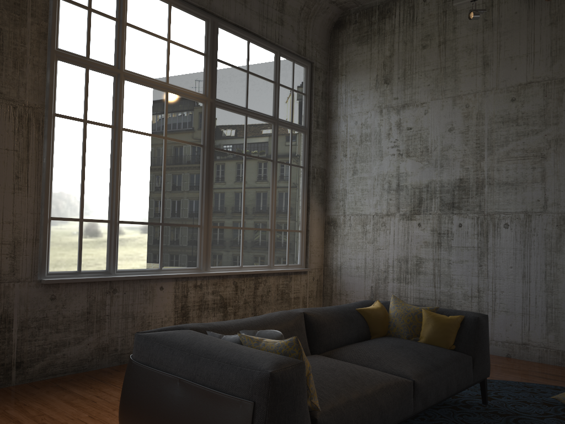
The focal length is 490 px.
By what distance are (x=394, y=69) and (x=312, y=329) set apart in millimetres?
5030

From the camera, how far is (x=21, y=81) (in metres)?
4.57

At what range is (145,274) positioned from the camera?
5.65m

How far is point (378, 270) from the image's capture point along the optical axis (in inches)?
297

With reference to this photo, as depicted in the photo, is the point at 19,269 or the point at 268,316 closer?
the point at 268,316

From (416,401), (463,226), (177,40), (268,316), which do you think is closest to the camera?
(416,401)

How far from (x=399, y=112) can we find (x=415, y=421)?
192 inches

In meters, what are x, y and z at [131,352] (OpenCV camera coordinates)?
(-1.69, 1.40, 5.48)

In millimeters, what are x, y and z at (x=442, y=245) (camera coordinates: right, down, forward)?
(2259, 257, 6917)

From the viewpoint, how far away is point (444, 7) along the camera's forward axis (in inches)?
277

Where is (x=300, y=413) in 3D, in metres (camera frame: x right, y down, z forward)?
(0.09, 0.91, 2.39)

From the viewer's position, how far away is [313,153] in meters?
8.02

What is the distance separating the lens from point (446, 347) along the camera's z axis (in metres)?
4.16

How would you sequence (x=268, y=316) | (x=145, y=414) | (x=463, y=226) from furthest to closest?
(x=463, y=226)
(x=268, y=316)
(x=145, y=414)

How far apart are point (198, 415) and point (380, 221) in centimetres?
551

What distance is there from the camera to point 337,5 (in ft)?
26.1

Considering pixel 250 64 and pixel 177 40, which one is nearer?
pixel 177 40

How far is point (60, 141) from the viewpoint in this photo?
4.93 meters

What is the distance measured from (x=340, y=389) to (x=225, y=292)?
3.80 meters

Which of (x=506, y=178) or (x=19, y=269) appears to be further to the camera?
(x=506, y=178)

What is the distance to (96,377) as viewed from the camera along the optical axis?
192 inches

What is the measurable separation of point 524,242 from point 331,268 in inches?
119

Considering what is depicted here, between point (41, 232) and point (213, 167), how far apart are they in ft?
7.82
